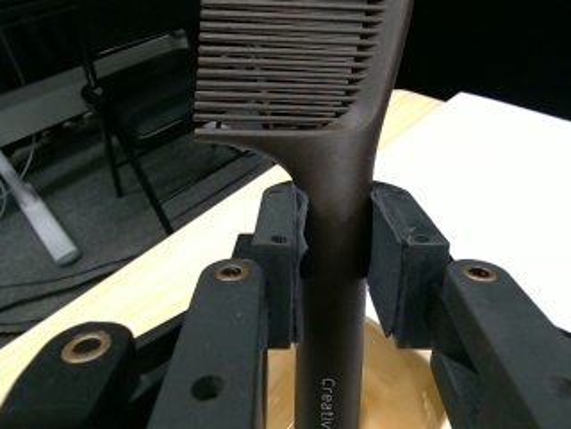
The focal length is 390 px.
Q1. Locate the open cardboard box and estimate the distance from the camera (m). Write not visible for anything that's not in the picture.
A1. not visible

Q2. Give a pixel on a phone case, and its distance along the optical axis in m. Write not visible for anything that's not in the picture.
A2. not visible

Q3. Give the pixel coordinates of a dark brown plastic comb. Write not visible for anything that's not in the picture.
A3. (322, 134)

